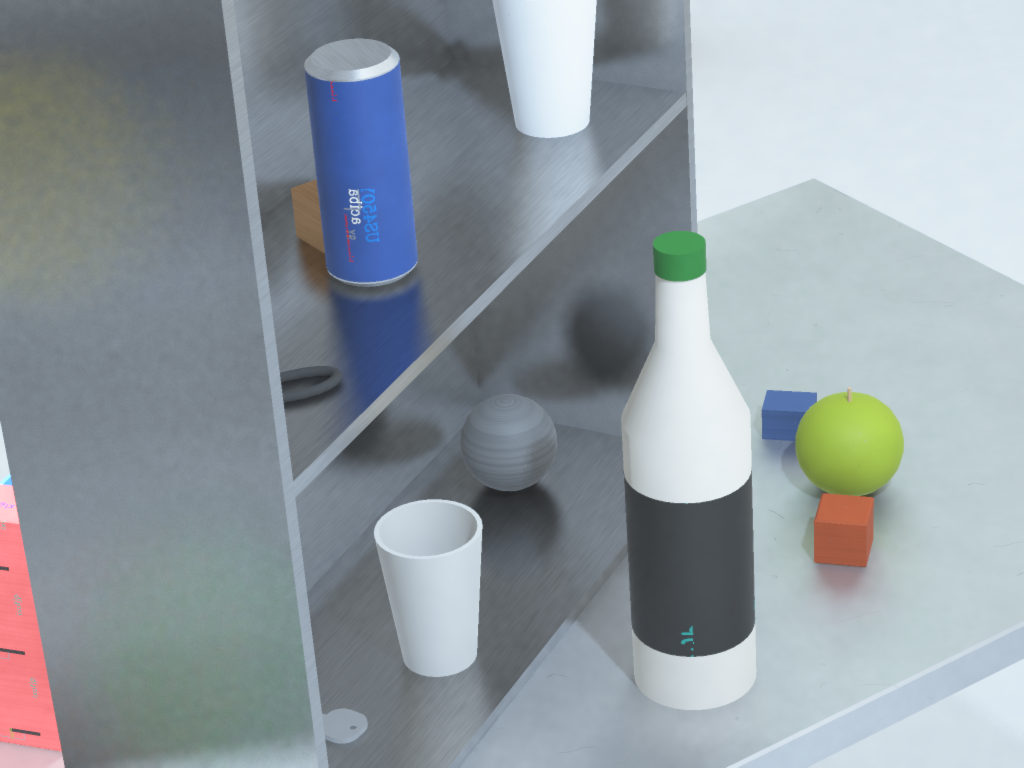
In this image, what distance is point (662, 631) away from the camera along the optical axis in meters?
1.606

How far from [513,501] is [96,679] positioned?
433 millimetres

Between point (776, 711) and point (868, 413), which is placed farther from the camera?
point (868, 413)

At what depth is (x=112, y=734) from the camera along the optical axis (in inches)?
58.65

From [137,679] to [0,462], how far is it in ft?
7.841

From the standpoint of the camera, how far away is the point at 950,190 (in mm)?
4346

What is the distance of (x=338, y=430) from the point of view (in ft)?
4.556

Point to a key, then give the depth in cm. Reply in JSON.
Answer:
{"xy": [343, 725], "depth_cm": 161.6}

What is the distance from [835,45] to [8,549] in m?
3.521

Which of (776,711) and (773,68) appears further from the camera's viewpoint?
(773,68)

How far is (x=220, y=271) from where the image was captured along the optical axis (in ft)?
4.223

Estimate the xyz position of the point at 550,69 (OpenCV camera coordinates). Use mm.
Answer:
(24, -196, 1658)

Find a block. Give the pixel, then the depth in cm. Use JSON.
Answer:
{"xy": [784, 413], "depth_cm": 188.4}

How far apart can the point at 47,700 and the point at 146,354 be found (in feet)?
1.182

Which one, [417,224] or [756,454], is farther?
[756,454]

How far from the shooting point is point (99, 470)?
4.567ft

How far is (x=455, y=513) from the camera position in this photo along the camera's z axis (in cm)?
165.6

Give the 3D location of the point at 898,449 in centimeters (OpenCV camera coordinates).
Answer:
(26.1, 4.4, 180.0)

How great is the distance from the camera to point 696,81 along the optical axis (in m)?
4.792
